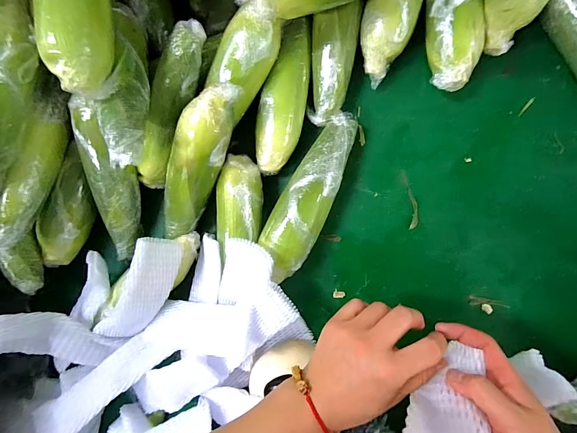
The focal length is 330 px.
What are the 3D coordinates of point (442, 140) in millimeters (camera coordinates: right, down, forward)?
(203, -100, 438)

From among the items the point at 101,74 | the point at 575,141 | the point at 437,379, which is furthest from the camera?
the point at 575,141

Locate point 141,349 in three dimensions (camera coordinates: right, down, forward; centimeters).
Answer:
(-21.2, 19.2, 47.8)

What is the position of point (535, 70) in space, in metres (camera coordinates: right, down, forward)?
(0.310, -0.183, 0.417)

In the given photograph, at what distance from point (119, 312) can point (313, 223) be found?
0.918 ft

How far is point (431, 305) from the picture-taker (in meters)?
0.440

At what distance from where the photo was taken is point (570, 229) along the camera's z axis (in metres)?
0.413

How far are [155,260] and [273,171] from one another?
0.188 meters

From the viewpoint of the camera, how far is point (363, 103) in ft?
1.470

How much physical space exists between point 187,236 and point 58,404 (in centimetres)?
30.2

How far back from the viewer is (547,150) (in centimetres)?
41.6

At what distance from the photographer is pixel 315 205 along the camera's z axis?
0.416 m

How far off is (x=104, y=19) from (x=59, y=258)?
331mm

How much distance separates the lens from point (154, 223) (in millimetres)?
517

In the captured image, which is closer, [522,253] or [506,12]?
[506,12]

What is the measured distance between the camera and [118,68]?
35.6cm

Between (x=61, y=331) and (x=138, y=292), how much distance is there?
0.452 feet

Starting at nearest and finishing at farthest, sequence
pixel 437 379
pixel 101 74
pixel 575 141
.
1. pixel 437 379
2. pixel 101 74
3. pixel 575 141

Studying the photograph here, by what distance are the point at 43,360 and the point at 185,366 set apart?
302mm

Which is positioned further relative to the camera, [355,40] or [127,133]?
[355,40]

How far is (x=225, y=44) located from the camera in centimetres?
39.1

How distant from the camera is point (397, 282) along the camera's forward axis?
45.1cm

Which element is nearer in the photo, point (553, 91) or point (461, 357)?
point (461, 357)
